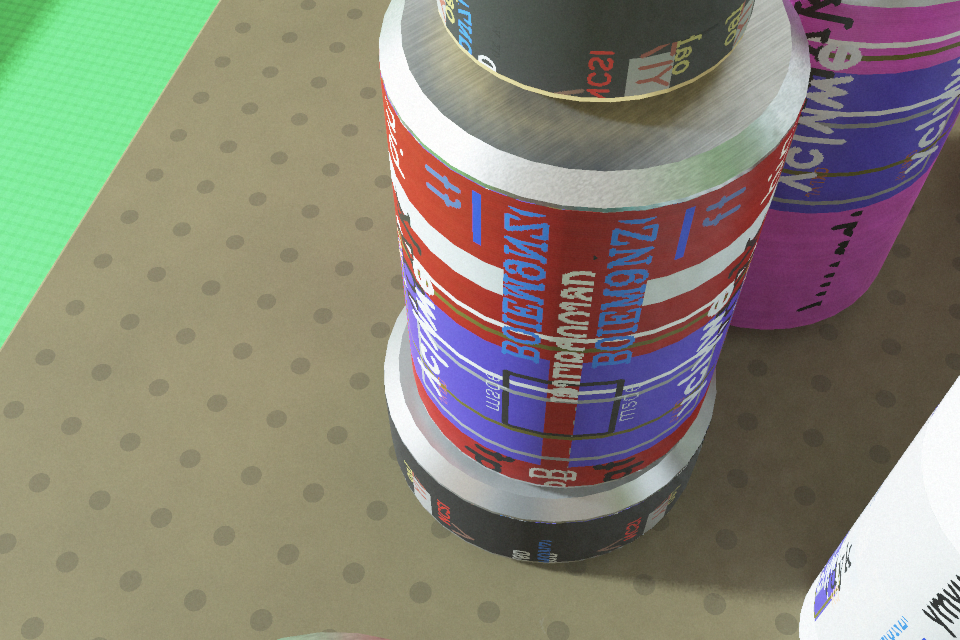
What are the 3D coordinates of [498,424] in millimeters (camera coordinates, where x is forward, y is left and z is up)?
(236, -4, -22)

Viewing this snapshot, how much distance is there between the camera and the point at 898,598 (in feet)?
0.701

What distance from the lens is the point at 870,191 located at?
269 millimetres

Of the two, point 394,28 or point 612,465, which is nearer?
point 394,28

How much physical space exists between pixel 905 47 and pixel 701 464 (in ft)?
0.405

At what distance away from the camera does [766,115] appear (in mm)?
175

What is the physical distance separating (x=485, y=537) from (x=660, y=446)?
53 mm

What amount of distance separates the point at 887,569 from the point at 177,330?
207 millimetres

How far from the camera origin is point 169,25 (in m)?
1.404

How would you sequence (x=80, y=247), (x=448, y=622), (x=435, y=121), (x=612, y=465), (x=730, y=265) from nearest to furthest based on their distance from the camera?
1. (x=435, y=121)
2. (x=730, y=265)
3. (x=612, y=465)
4. (x=448, y=622)
5. (x=80, y=247)

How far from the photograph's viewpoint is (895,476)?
21.5 cm

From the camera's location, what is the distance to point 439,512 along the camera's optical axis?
0.281 meters

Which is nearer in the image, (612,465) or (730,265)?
(730,265)

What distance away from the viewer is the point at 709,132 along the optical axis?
0.172m

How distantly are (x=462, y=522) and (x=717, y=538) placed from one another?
0.225ft

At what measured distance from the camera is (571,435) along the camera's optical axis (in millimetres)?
232

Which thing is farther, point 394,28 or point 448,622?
point 448,622

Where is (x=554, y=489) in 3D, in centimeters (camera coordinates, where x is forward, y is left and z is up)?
(25.9, -1.8, -4.0)

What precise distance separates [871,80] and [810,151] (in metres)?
0.024

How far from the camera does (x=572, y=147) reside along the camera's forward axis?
0.171 m

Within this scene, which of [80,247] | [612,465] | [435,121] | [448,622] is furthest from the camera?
[80,247]

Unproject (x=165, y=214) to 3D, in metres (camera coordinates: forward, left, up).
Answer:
(0.350, 0.100, 0.034)

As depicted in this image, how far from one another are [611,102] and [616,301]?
0.115ft
